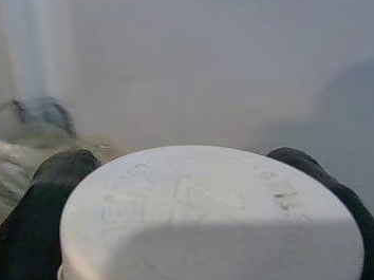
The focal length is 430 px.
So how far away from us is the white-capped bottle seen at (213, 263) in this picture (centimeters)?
5.6 cm
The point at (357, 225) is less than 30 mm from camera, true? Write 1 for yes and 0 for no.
0
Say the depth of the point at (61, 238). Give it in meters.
0.056 m
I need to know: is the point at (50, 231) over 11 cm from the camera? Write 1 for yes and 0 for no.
0
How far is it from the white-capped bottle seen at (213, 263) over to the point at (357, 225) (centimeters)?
2.6 cm
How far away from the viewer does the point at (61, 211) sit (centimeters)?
6.4 cm
